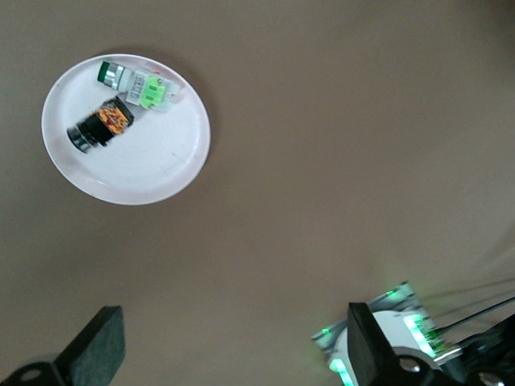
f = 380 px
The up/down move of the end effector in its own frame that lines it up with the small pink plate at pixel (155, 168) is 4 cm up.
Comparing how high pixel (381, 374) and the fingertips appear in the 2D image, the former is lower.
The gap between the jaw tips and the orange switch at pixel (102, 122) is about 32 cm.
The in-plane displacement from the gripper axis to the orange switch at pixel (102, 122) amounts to 17 cm left and 9 cm up.
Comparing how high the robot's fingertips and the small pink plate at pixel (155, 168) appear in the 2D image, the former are lower.
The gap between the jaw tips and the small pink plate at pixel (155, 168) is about 35 cm.
